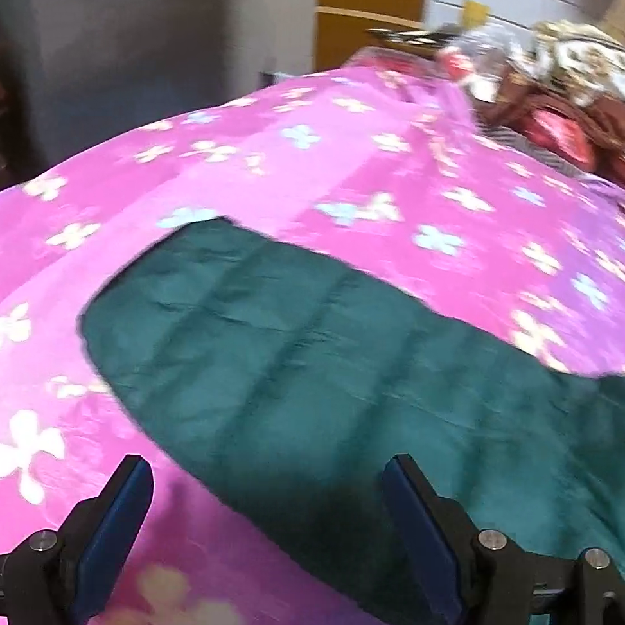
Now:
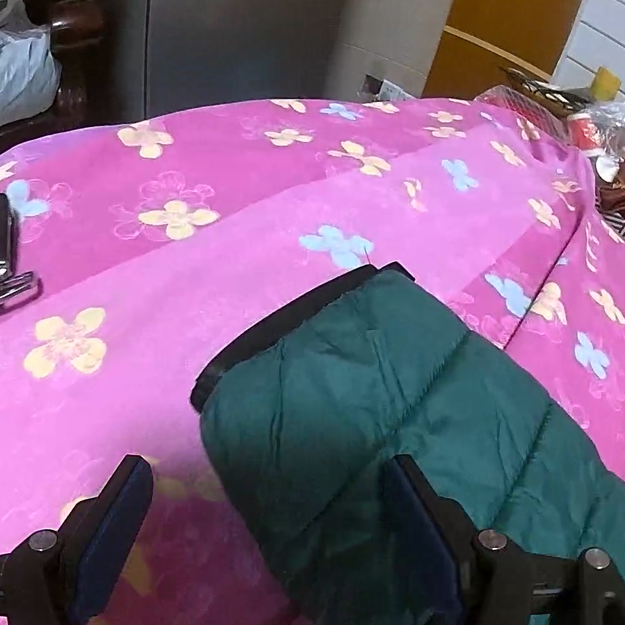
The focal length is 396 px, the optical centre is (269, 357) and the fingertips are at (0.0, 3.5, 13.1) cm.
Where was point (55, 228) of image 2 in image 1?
out of view
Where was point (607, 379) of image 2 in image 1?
[460, 255]
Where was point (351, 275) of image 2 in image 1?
[175, 234]
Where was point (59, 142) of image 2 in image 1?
out of view
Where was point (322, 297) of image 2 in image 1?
[151, 251]
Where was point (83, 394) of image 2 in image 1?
[21, 353]
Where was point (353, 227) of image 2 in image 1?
[200, 204]
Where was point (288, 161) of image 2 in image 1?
[151, 171]
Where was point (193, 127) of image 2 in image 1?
[80, 167]
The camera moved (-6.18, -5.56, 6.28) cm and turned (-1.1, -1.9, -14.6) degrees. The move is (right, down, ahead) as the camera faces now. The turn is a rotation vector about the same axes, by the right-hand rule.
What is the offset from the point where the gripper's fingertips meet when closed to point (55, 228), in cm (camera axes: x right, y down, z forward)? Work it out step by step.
Match in image 1: out of view, so can't triangulate
Estimated depth ≈ 18.7 cm
Right of the camera ≈ -11.8 cm
Down from the camera ≈ -7.1 cm
Offset = (right, down, depth) - fingertips = (-11.8, -7.1, 18.7) - (0.0, 3.5, 13.1) = (-11.8, -10.6, 5.6) cm
Would the fingertips close on that exact spot? no
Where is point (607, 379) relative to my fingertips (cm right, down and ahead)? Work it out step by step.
Match in image 1: (460, 255)
Lens distortion: too large to triangulate
Estimated depth ≈ 19.2 cm
Right of the camera ≈ 22.6 cm
Down from the camera ≈ 1.5 cm
Offset = (right, down, depth) - fingertips = (22.6, 1.5, 19.2) - (0.0, 3.5, 13.1) = (22.6, -2.0, 6.1) cm
Would the fingertips close on that exact spot? no
